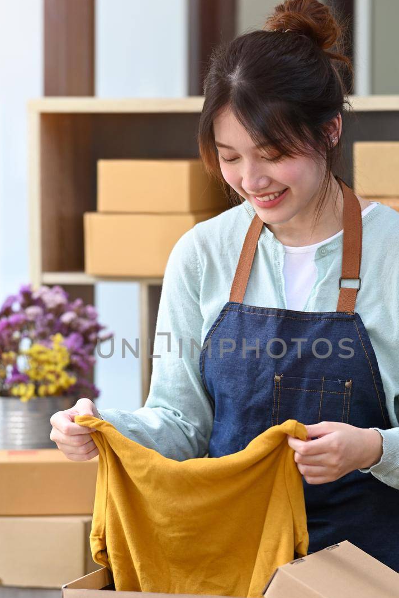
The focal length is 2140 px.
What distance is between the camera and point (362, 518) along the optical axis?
3.43 m

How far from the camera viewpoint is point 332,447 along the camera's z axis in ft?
9.30

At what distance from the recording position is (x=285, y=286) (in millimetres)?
3504

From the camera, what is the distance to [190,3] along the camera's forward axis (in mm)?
8356

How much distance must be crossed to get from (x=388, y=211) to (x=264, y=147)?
451 millimetres

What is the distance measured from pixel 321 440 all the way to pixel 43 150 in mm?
3314

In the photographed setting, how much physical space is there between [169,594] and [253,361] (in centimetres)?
91

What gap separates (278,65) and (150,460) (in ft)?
2.13

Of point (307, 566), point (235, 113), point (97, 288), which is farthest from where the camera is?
point (97, 288)

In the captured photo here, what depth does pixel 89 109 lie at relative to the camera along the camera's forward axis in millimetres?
5887

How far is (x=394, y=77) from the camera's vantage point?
8.43 meters

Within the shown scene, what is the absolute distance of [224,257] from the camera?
3584 mm

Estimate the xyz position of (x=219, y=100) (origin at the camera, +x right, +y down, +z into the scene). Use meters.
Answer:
(0.03, -0.29, 3.17)

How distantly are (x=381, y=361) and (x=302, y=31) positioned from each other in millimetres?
534

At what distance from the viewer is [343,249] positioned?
3.39 meters

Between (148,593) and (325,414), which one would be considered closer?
(148,593)

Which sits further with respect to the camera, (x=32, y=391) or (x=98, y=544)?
(x=32, y=391)

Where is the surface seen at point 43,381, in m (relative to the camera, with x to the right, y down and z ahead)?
(-0.38, 0.20, 5.18)

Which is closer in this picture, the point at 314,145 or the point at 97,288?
the point at 314,145

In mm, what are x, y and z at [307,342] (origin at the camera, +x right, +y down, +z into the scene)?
(170, 68, 3377)

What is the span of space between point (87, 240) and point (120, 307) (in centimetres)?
190

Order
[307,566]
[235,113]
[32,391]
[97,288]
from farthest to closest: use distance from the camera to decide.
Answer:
1. [97,288]
2. [32,391]
3. [235,113]
4. [307,566]

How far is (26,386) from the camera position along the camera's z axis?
513cm
